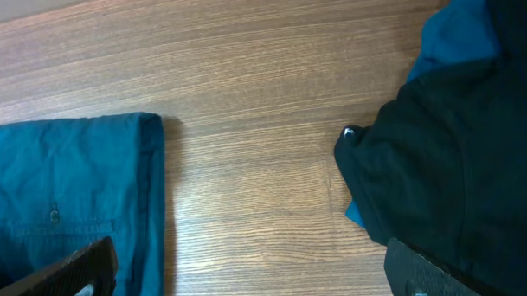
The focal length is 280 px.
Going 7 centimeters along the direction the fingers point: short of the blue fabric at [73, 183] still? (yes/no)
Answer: Yes
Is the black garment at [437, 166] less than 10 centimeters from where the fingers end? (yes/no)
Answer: No
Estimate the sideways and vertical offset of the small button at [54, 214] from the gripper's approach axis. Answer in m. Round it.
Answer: 0.22 to the left / 0.12 down
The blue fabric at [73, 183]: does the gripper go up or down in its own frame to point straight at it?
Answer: down
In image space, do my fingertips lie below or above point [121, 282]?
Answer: Above
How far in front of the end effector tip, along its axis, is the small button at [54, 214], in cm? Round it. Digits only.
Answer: 17
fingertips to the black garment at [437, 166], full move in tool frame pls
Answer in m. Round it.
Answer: 0.17 to the right / 0.05 down / 0.16 forward
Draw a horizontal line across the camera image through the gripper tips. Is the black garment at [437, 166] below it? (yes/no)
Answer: No
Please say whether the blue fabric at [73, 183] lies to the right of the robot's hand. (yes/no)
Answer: No
